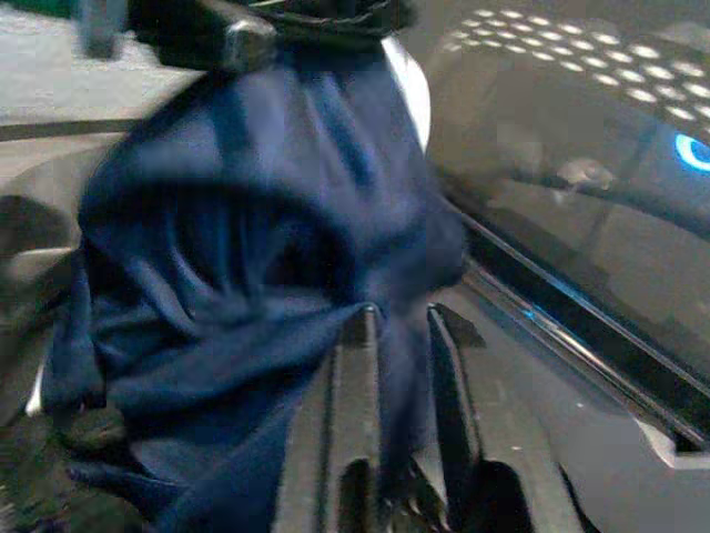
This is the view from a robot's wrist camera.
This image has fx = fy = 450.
* **lens-to-spot at (625, 22) distance (centimeters):** 25.5
* **viewer distance to the spot at (445, 339) (centimeters):** 9.1
* **the spot at (516, 501) distance to camera (centimeters):** 6.3
* **the spot at (142, 180) depth from viewpoint (centimeters):** 13.6
* **range the spot at (445, 339) to the spot at (354, 463) (centimeters):** 3.5
